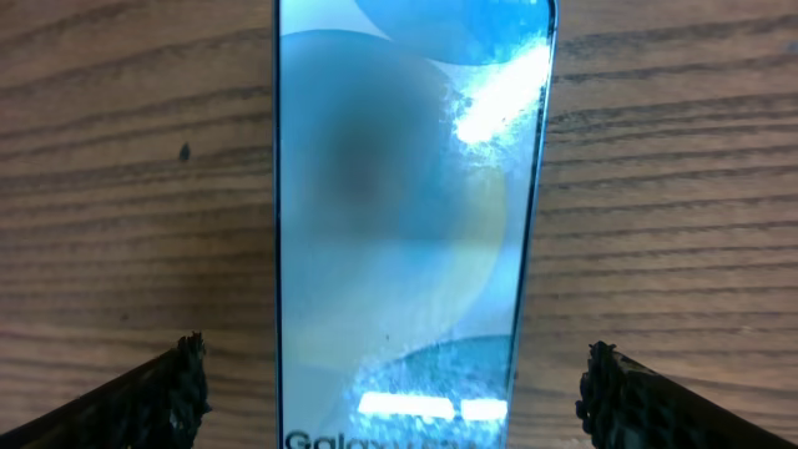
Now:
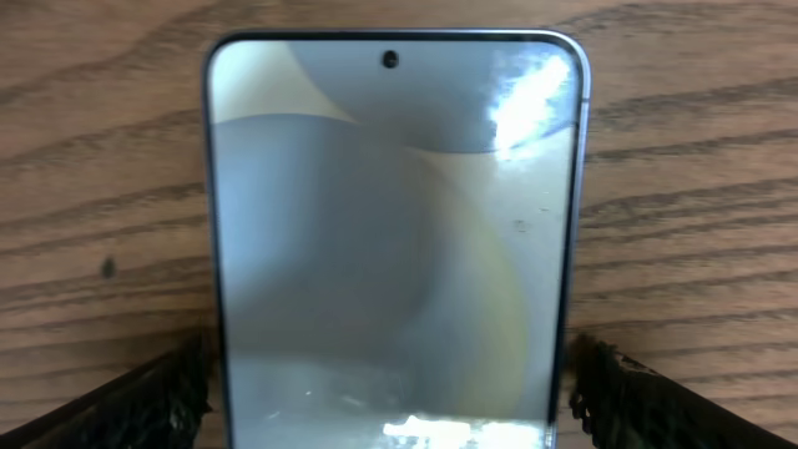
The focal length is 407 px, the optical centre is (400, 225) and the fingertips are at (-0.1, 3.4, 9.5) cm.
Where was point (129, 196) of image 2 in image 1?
[205, 95]
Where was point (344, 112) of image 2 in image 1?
[381, 31]
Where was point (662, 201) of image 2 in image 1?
[611, 114]
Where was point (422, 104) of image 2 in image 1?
[439, 26]
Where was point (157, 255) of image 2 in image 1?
[225, 144]
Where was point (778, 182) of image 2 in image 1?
[693, 103]
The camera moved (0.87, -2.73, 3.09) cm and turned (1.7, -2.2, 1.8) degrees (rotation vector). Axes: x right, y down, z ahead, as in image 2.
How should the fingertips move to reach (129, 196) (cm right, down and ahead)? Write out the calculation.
In image 1: (205, 95)
Lens distortion: small
Corrected for the turn = (205, 95) rotated by (-1.7, 2.2, -1.8) degrees = (222, 116)
Shift in x = 222 - 129 = 93 px
Pixels from centre = 222 - 400 = -178 px
Depth = (focal length * move right - pixels from centre * move ahead) / shift = (407 * 0.87 - (-178) * 3.09) / 93 = (354.09 - (-550.02)) / 93 = 904.11 / 93 = 9.7 cm
Right of the camera = (x - centre x) * depth / focal length = (129 - 400) * 9.7 / 407 = -6.5 cm
Down from the camera = (y - centre y) * depth / focal length = (196 - 225) * 9.7 / 407 = -0.7 cm
From the fingertips = (right, down, depth) - fingertips = (-6.5, -0.7, 9.7) - (-0.1, 3.4, 9.5) = (-6.4, -4.1, 0.2) cm
Would the fingertips close on that exact spot? no
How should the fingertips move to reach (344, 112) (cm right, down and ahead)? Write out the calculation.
In image 1: (381, 31)
Lens distortion: small
Corrected for the turn = (381, 31) rotated by (-1.7, 2.2, -1.8) degrees = (391, 46)
Shift in y = 46 - 112 = -66 px
Pixels from centre = 46 - 225 = -179 px
Depth = (focal length * move down - pixels from centre * move ahead) / shift = (407 * (-2.73) - (-179) * 3.09) / (-66) = (-1111.11 - (-553.11)) / (-66) = -558 / (-66) = 8.5 cm
Right of the camera = (x - centre x) * depth / focal length = (344 - 400) * 8.5 / 407 = -1.2 cm
Down from the camera = (y - centre y) * depth / focal length = (112 - 225) * 8.5 / 407 = -2.4 cm
From the fingertips = (right, down, depth) - fingertips = (-1.2, -2.4, 8.5) - (-0.1, 3.4, 9.5) = (-1.1, -5.8, -1.0) cm
Would the fingertips close on that exact spot? no
